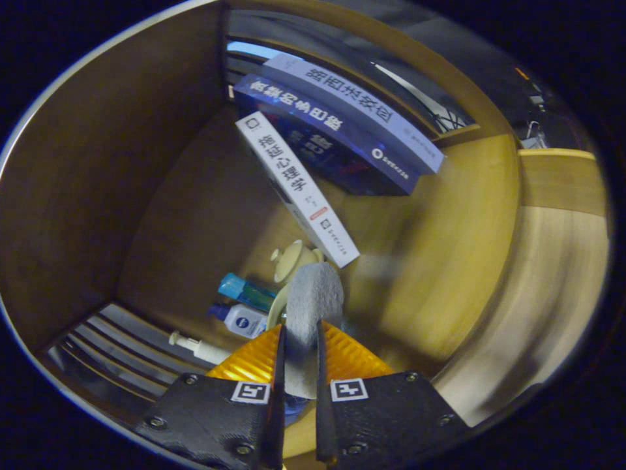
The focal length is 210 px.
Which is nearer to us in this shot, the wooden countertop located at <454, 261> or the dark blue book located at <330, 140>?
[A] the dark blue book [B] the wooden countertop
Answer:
B
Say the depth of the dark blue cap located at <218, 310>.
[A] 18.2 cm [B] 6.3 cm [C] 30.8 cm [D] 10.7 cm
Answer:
C
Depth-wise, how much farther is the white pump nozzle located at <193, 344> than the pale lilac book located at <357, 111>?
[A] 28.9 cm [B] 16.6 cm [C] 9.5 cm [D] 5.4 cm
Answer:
C
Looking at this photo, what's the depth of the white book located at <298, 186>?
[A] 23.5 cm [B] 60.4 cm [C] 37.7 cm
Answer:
A
